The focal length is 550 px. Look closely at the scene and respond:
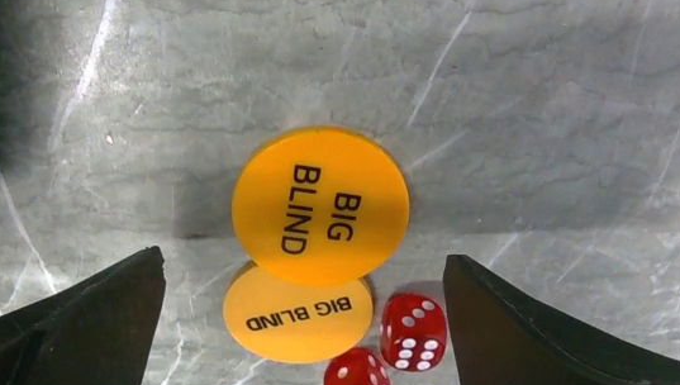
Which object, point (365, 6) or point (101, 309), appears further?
point (365, 6)

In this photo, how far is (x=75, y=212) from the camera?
15.4cm

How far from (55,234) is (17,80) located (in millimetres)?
48

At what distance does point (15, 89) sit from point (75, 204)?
0.116ft

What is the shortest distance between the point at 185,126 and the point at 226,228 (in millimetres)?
34

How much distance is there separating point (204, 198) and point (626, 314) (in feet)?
0.474

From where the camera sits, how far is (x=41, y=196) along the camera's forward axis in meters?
0.151

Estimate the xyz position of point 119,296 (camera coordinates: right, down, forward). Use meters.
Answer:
(-0.047, 0.022, 0.115)

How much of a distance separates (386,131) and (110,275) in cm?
7.6

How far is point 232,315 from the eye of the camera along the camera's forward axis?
0.573 ft

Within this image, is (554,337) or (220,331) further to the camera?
(220,331)

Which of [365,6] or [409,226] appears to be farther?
[409,226]

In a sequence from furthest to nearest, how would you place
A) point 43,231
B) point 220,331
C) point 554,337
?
1. point 220,331
2. point 43,231
3. point 554,337

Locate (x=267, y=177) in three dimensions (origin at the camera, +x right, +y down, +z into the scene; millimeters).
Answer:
(-20, -4, 147)

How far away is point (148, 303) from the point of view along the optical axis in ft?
0.442

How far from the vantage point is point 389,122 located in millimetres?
143

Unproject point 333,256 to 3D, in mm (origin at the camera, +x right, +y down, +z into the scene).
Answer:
(-2, 19, 161)

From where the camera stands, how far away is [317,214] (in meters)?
0.154

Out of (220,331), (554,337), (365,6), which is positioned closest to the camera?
(554,337)

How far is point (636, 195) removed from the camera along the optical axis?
0.526 ft

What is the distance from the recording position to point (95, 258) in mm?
164

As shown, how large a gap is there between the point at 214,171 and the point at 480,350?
3.22 inches

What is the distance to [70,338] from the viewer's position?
9.3 centimetres
